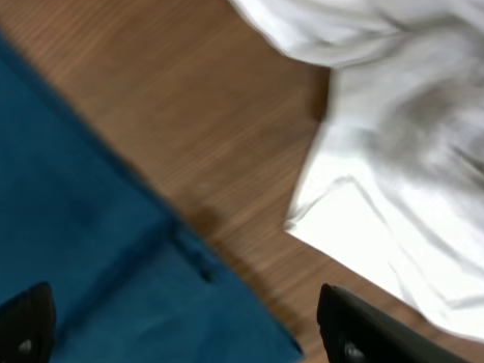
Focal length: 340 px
In 3D, how far are the fingertips from the white garment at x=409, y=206?
=> 145 mm
how far r the fingers from the blue cloth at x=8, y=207
=> 154 mm
